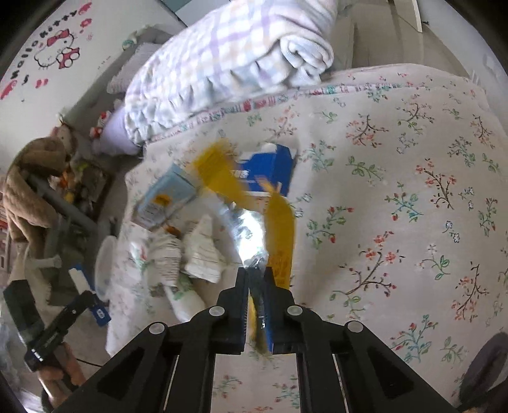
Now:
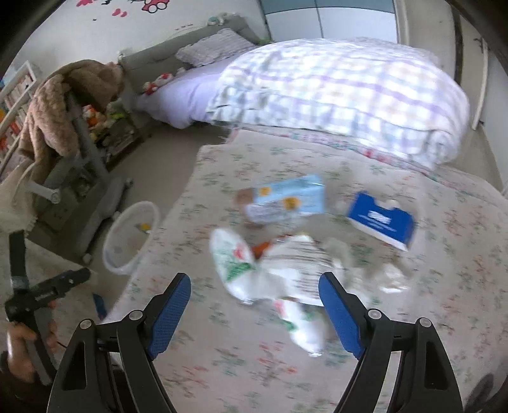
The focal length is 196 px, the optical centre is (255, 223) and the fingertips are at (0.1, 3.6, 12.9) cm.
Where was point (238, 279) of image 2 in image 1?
[143, 276]
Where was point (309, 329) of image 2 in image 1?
[180, 307]
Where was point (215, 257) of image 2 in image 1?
[136, 263]
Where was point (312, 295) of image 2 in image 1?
[166, 278]
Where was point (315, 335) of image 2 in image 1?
[184, 311]
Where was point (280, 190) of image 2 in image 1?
[149, 193]
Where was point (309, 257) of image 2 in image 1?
[160, 246]
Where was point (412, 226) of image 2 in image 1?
[293, 163]
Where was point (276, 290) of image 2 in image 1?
[155, 278]
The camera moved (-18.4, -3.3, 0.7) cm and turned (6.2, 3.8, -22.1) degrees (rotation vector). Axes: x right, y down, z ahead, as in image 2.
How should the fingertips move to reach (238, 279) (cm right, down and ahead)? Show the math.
Same point in image 1: (143, 276)
Lens distortion: too large to triangulate
Depth by eye ≈ 22.2 cm
Right of the camera ≈ -2.0 cm
Down from the camera ≈ 6.5 cm
From the fingertips = (right, down, depth) − fingertips = (-2.0, 6.5, 22.2) − (0.1, 3.6, 12.9) = (-2.1, 2.9, 9.3) cm
Would closing now pinch that exact spot? no
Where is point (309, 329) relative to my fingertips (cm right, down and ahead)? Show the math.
Same point in image 1: (180, 307)
Lens distortion: too large to triangulate
Depth by eye ≈ 16.9 cm
Right of the camera ≈ 5.4 cm
Down from the camera ≈ 10.5 cm
From the fingertips = (right, down, depth) − fingertips = (5.4, 10.5, 16.9) − (0.1, 3.6, 12.9) = (5.3, 6.9, 4.0) cm
Would closing now pinch that exact spot? no
